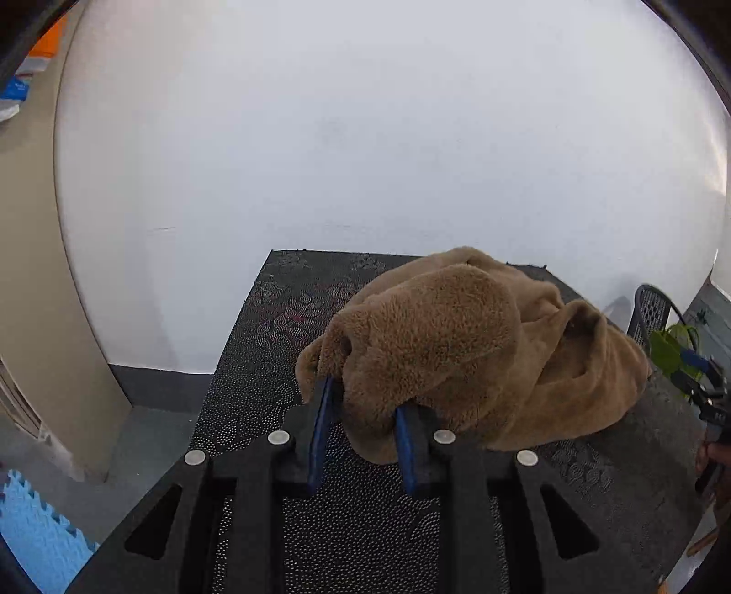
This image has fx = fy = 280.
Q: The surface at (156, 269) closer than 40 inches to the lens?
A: Yes
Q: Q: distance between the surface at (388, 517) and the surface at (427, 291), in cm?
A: Around 19.4 centimetres
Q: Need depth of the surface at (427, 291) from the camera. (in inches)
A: Around 4.1 inches
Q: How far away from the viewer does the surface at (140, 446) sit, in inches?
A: Around 29.4 inches
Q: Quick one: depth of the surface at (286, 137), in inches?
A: Around 19.4 inches
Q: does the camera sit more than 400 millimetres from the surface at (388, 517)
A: No
